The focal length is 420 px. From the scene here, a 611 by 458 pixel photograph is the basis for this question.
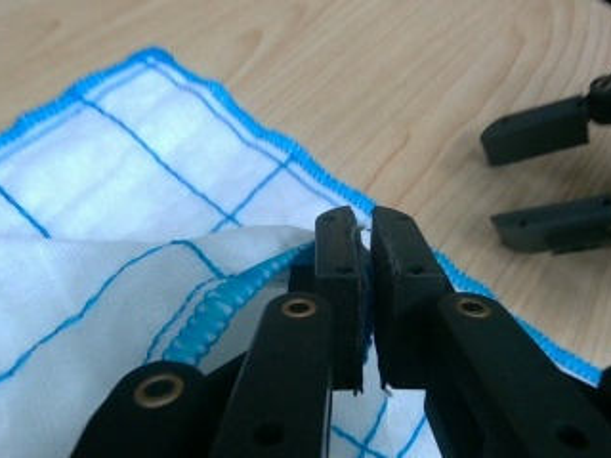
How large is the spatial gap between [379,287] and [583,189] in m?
0.158

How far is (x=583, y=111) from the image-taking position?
155 millimetres

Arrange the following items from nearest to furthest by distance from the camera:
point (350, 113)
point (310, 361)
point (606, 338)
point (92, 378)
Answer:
point (310, 361)
point (92, 378)
point (606, 338)
point (350, 113)

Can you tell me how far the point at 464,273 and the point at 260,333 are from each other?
0.115 m

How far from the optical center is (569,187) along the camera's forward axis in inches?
7.53

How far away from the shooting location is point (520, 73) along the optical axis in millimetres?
230

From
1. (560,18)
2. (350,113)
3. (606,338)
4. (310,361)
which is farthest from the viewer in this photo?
(560,18)

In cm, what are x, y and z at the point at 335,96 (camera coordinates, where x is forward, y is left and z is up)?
(19.7, -1.4, 6.3)

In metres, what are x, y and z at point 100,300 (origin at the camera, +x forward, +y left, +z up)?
(0.134, 0.065, -0.023)

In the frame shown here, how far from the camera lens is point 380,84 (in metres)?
0.206

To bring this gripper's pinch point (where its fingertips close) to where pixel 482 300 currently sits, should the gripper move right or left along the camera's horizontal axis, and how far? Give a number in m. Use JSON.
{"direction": "right", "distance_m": 0.018}

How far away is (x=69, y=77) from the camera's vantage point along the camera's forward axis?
179mm

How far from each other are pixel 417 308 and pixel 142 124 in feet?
0.457

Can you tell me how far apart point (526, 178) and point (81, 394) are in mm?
196

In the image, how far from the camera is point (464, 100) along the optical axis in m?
0.211

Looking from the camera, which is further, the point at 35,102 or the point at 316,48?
the point at 316,48

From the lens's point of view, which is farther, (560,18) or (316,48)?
(560,18)

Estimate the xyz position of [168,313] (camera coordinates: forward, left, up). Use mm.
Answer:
(122, 39, -25)

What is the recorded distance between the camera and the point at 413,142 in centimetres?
19.1

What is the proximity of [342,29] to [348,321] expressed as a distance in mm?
192

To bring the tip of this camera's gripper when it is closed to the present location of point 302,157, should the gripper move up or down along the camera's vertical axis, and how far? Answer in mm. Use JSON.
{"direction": "up", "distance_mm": 38}

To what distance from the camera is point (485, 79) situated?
8.75 inches

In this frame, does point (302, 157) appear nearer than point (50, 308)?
No

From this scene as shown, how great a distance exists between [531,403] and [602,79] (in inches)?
6.19

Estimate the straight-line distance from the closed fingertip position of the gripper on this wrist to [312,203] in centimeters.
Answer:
5.6

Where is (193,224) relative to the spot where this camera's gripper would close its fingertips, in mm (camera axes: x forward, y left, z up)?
(40, 55, 9)

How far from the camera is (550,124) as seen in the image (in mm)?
162
